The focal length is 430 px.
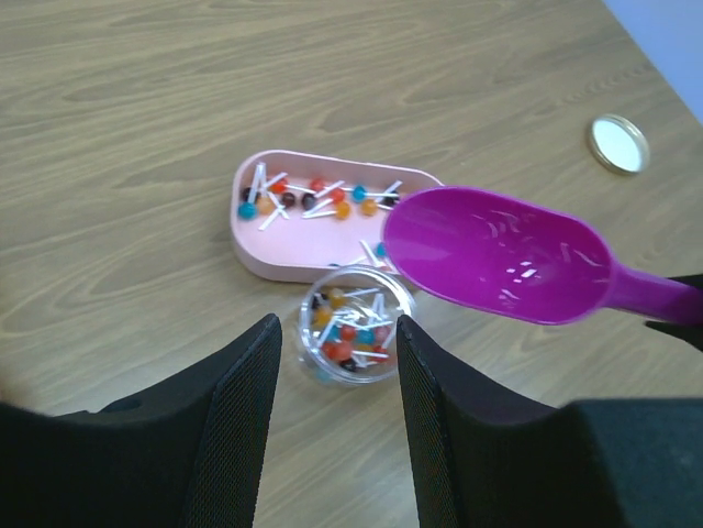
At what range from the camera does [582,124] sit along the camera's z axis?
541mm

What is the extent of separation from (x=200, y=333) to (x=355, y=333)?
0.390ft

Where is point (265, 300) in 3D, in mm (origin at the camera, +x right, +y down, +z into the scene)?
(-72, 26, 348)

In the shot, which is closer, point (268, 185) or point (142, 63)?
point (268, 185)

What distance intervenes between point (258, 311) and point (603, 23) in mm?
672

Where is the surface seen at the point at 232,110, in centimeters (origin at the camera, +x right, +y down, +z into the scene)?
(-11.5, -14.9, 40.3)

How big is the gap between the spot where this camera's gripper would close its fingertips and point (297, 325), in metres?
0.20

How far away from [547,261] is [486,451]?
0.21 m

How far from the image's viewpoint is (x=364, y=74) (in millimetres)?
465

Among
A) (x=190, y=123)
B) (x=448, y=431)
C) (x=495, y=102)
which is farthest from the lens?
(x=495, y=102)

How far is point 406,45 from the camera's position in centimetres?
50.1

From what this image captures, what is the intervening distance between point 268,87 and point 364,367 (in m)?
0.29

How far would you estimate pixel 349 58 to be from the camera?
0.47 m

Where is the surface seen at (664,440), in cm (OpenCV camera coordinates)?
(2.3, 1.3, 3.2)

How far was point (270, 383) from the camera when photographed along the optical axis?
0.13 meters

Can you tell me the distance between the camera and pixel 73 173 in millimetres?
340

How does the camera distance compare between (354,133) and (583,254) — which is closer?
(583,254)

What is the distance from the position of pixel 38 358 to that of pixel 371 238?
26.8cm

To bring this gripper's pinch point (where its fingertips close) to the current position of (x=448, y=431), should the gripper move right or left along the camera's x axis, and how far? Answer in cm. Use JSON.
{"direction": "right", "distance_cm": 2.1}

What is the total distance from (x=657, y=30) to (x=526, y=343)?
0.57 metres

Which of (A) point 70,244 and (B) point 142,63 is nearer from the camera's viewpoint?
(A) point 70,244

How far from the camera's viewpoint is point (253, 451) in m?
0.11

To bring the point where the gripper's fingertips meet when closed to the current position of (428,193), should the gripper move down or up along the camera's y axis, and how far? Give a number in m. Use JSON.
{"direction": "up", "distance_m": 0.054}

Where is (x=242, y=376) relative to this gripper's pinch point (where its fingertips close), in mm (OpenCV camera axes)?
(-20, 6, -49)

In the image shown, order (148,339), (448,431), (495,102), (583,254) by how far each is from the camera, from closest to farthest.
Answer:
(448,431), (583,254), (148,339), (495,102)

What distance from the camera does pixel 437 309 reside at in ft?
1.28

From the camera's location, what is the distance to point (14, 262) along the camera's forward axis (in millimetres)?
307
